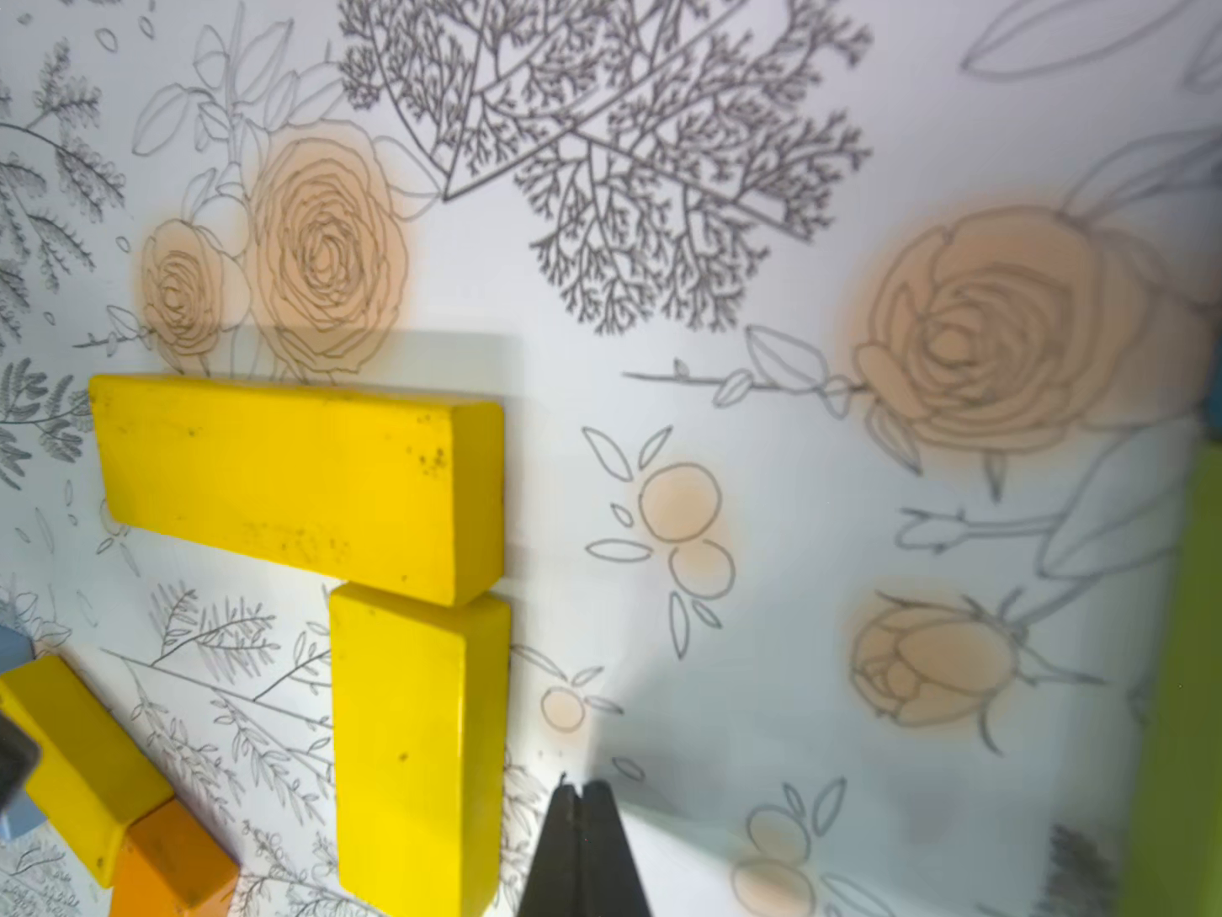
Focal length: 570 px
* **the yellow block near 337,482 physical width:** 3.0 cm
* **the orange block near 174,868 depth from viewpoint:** 14.6 cm
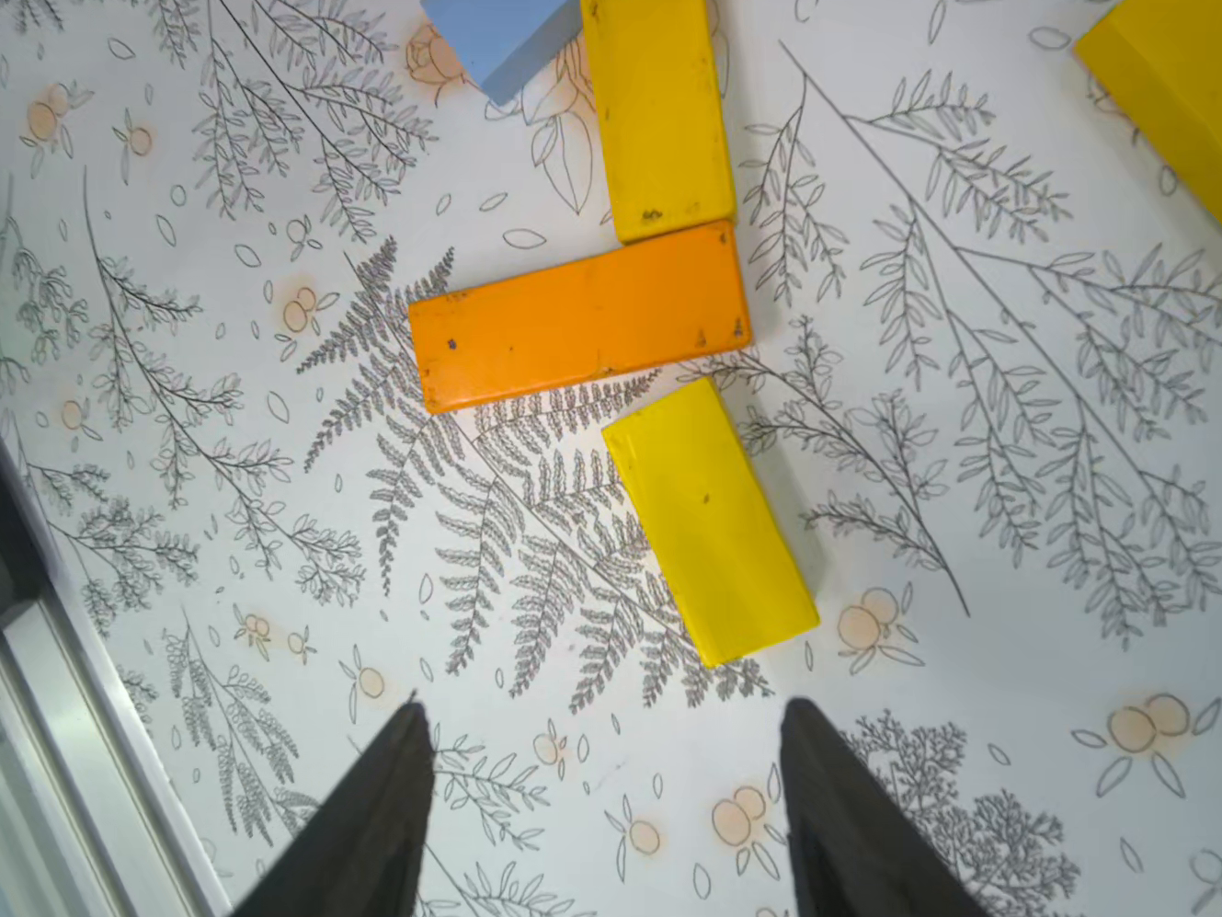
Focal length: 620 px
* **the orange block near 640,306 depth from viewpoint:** 15.1 cm
